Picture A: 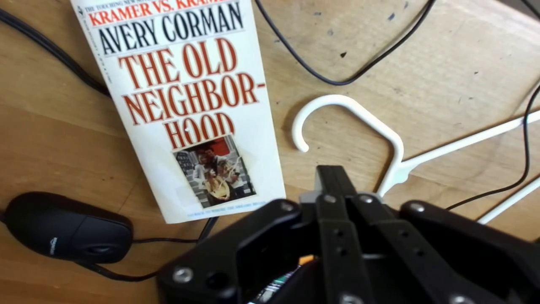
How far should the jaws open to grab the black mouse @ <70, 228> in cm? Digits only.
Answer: 5.2
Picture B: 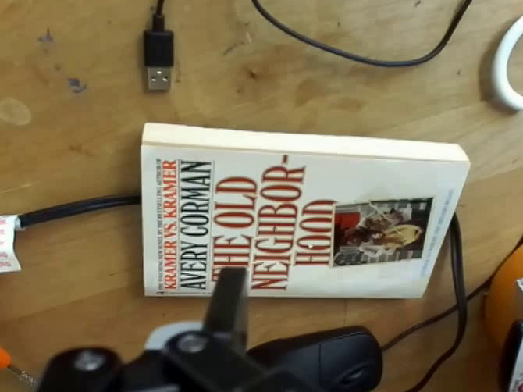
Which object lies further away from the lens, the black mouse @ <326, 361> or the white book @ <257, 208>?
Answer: black mouse
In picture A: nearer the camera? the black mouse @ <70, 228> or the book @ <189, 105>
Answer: book
